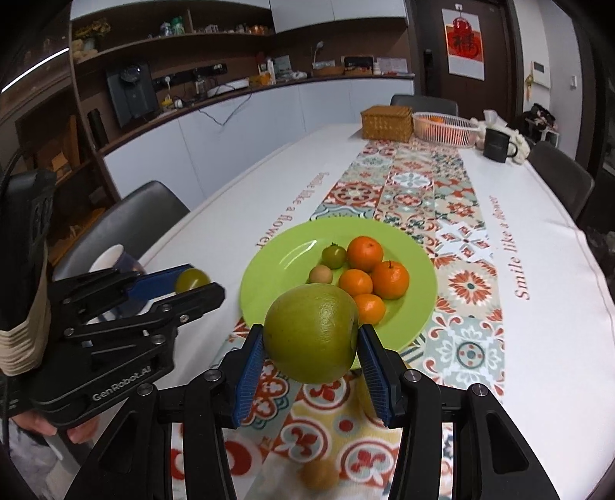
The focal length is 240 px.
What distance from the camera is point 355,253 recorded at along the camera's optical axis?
10.25 inches

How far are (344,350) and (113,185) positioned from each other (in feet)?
3.293

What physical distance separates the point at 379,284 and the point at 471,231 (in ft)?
0.688

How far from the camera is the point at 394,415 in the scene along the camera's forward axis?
0.181 feet

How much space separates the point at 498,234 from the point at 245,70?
2.149 meters

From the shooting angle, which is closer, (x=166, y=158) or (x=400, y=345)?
(x=400, y=345)

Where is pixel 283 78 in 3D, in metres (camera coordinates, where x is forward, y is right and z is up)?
(1.634, -0.204, 1.450)

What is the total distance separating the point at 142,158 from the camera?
75.1 centimetres

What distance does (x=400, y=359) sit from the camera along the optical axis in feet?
0.266

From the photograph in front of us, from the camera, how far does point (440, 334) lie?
7.94 inches

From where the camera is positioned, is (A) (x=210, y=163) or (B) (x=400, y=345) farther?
(A) (x=210, y=163)

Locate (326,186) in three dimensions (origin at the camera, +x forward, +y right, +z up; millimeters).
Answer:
(477, 38, 130)

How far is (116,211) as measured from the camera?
0.407 meters

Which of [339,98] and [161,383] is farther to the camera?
[339,98]

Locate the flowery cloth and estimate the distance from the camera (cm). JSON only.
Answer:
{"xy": [469, 350], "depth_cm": 17.9}

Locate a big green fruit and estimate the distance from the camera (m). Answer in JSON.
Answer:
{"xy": [311, 334], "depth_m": 0.085}

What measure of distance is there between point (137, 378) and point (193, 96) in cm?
172.0

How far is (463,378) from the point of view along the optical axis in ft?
0.528

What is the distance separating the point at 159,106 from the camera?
1.027m
